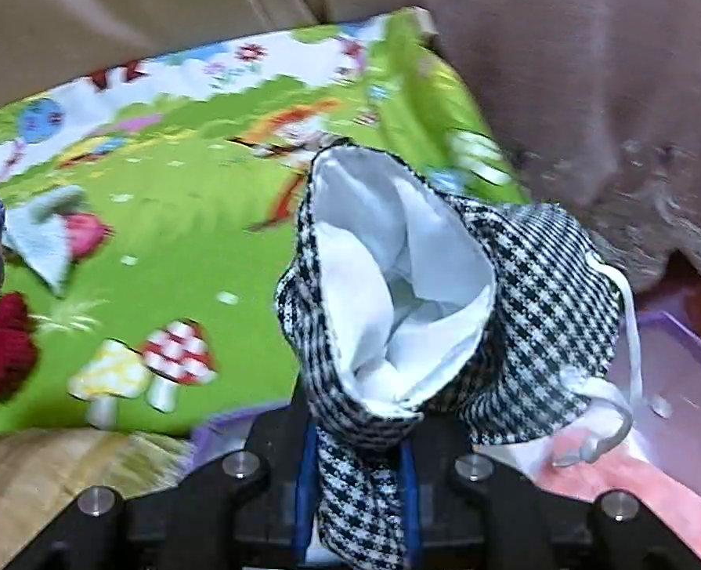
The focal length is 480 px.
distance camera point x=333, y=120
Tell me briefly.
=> The estimated depth of point x=333, y=120 from the camera is 0.537 m.
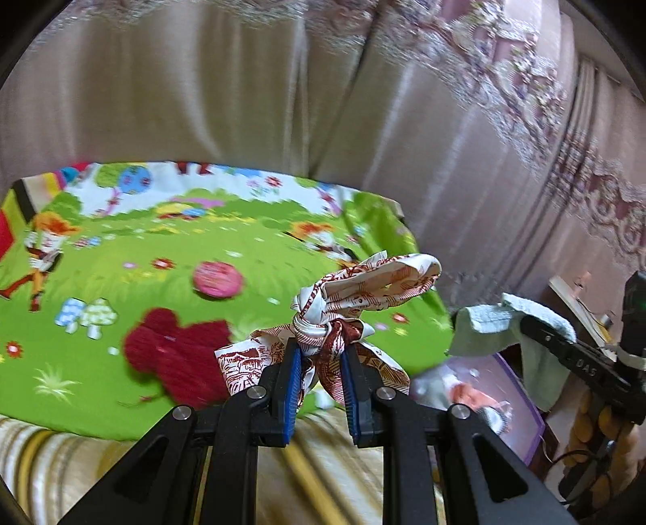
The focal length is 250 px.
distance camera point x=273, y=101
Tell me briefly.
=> The estimated depth of point x=273, y=101 from the camera is 0.490 m.
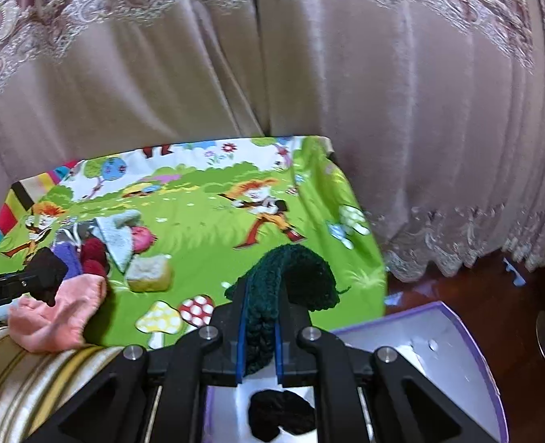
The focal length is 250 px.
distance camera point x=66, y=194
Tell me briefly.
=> The estimated depth of point x=66, y=194 from the camera is 0.593 m.
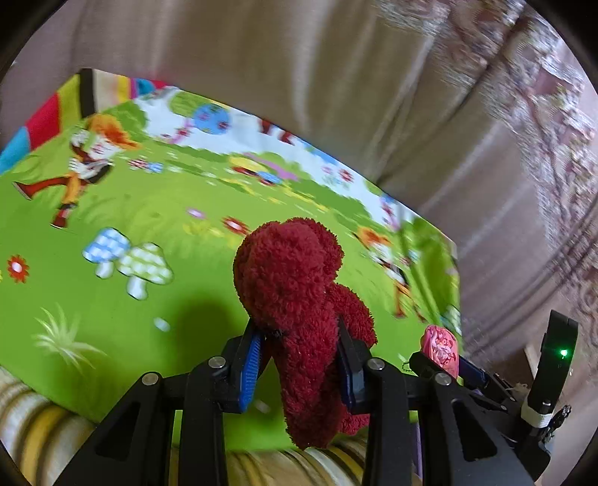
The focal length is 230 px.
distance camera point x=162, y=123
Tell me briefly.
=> The estimated depth of point x=162, y=123 from the camera is 0.397 m.
